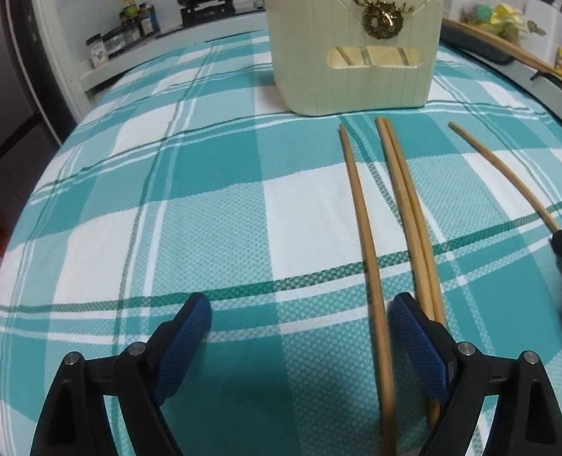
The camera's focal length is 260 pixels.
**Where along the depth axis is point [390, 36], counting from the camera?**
15.5 centimeters or so.

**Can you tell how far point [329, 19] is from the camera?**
Around 14.4 centimeters.

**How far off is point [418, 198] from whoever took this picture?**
14.8 centimeters, roughly.

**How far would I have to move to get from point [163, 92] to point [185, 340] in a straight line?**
Approximately 37.6 centimeters.

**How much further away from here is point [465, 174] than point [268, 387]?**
6.1 centimeters, approximately.

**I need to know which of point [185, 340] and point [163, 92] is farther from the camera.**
Point [163, 92] is the farther one.

